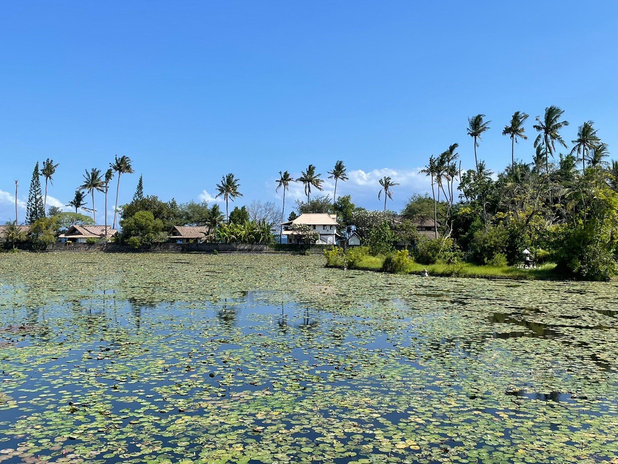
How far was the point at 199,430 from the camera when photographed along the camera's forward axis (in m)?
5.74

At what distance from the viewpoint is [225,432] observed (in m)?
5.67

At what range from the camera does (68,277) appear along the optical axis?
2587 centimetres

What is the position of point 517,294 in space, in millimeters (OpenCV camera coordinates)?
(8037, 2427, 18620)

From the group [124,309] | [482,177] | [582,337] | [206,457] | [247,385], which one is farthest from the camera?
[482,177]

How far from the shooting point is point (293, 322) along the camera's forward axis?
1302cm

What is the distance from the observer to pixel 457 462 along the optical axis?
4.99 metres

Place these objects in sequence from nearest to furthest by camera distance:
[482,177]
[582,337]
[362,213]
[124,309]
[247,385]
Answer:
[247,385] < [582,337] < [124,309] < [482,177] < [362,213]

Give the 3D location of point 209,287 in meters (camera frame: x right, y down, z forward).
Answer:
(-4.40, 2.47, 21.27)

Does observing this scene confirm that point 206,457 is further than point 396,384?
No

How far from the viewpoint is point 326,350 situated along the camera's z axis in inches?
386

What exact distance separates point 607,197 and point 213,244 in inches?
1924

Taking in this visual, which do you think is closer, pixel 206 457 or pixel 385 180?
pixel 206 457

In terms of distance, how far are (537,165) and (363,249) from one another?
27451mm

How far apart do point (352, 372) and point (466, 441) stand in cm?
292

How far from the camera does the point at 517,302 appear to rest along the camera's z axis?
16.5 m

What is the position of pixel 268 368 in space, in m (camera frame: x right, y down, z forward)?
(-0.71, 2.38, 8.43)

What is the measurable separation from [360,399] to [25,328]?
8.83 m

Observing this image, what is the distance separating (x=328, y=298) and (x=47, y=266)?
2622cm

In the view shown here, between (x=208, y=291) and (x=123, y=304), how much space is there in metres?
4.43

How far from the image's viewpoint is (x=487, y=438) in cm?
558

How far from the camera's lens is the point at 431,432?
5.74 metres

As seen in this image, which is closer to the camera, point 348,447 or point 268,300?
point 348,447
